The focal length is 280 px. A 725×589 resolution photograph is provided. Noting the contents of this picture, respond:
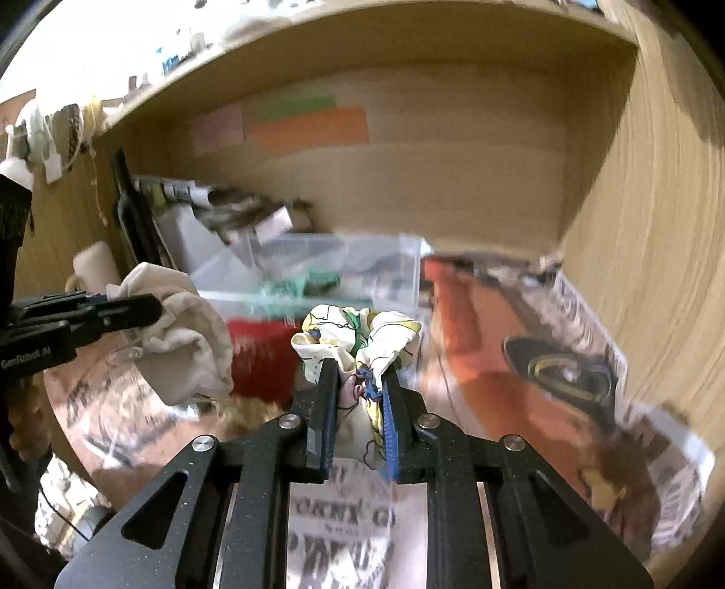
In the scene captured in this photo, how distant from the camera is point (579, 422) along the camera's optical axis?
0.540ft

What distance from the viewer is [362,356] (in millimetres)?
119

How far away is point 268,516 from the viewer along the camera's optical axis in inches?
1.70

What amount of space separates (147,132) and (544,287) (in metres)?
0.820

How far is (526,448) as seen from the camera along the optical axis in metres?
0.061

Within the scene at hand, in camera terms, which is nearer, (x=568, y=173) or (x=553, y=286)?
(x=568, y=173)

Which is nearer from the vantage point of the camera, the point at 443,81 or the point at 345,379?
the point at 345,379

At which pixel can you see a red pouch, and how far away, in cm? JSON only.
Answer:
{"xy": [258, 359], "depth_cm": 20.3}

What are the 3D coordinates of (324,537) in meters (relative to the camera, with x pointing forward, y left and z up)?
(0.124, 0.019, -0.143)

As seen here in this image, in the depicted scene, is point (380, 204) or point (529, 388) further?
point (380, 204)

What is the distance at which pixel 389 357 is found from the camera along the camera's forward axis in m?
0.114

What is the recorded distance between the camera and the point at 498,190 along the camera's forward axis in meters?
0.362

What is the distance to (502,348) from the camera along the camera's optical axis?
26.7cm

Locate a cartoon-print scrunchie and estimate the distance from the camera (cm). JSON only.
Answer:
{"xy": [353, 332], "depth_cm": 12.9}

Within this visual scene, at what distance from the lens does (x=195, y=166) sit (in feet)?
1.601

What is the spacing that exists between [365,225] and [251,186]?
237mm

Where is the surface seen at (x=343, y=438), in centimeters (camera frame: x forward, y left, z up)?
(11.0, 0.5, -5.9)

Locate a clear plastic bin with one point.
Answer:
(316, 277)

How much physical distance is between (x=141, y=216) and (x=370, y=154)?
0.383 meters

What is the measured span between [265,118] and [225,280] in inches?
11.88
